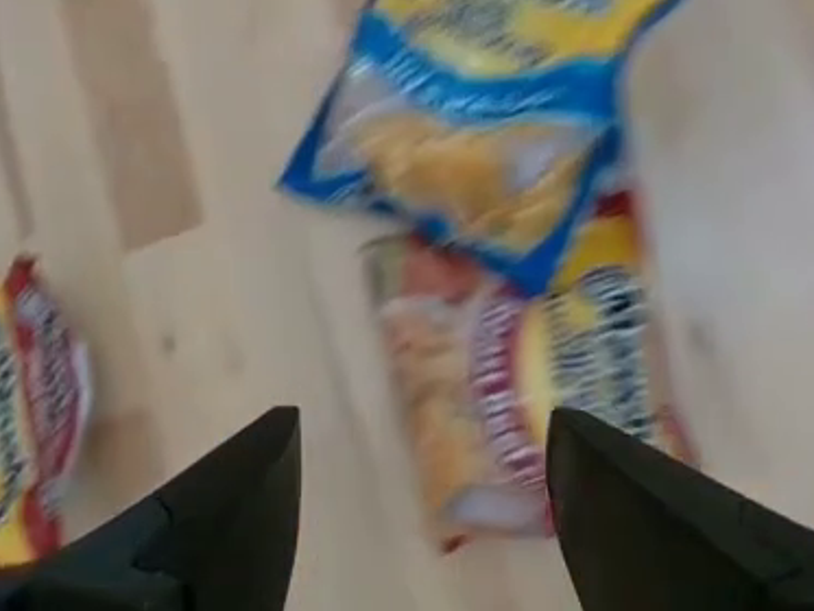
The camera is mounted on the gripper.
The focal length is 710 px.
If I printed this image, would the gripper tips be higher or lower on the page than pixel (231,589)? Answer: higher
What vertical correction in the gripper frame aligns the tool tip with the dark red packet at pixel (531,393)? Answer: 5.8 centimetres down
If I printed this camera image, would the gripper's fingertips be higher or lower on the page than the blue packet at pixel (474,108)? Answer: lower
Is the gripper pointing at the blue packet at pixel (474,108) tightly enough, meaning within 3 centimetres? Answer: no
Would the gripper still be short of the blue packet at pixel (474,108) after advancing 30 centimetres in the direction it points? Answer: no
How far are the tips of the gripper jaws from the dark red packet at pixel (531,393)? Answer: 15.2 centimetres
